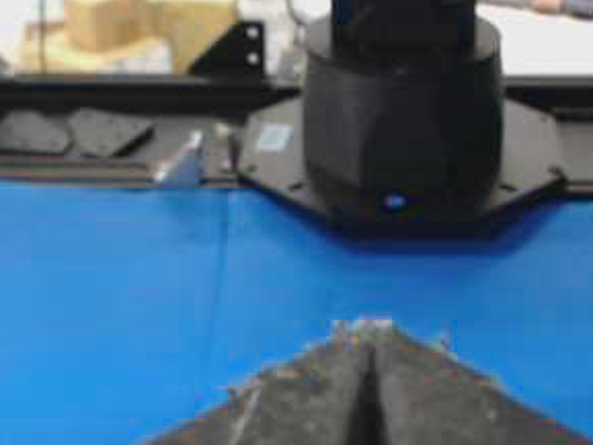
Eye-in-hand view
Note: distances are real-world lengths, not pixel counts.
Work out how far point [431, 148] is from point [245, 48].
About 35 cm.

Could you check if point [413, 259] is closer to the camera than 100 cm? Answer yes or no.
Yes.

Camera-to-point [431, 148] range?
About 82 cm.

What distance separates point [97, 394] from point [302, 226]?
About 20 cm.

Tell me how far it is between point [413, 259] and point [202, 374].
About 16 cm.

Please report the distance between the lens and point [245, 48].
About 113 cm.

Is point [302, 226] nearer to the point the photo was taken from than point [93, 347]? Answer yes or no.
No.

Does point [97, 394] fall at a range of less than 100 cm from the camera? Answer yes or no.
Yes.

